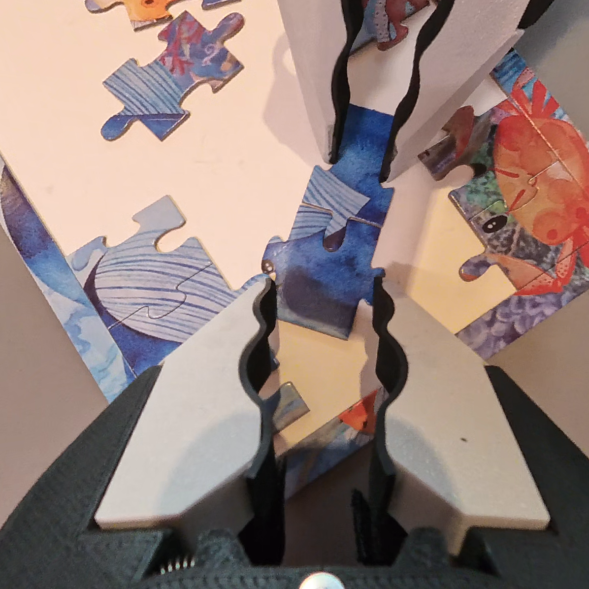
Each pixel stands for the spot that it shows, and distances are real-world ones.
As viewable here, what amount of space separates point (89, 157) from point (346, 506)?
170mm

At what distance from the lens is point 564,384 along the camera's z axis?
0.466 feet

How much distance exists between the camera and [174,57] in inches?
7.05

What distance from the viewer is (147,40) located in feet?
0.598

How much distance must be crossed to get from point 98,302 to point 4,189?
2.38 inches

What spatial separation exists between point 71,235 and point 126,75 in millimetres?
71

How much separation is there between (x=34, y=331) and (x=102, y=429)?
0.335 ft

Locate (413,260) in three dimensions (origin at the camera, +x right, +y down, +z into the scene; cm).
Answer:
(4.8, -1.3, 15.6)

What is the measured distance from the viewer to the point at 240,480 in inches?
2.62

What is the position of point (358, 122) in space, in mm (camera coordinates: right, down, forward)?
(28, -70, 168)

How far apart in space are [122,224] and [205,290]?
4.3 centimetres

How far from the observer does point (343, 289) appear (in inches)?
6.10

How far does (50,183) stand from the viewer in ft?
0.563

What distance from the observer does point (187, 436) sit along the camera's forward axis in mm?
76

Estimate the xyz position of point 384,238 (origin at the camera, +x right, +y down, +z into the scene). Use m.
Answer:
(0.037, -0.022, 0.158)

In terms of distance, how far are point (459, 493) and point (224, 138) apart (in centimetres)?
15.6

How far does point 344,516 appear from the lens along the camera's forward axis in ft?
0.453

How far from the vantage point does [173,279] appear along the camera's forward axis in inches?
6.30
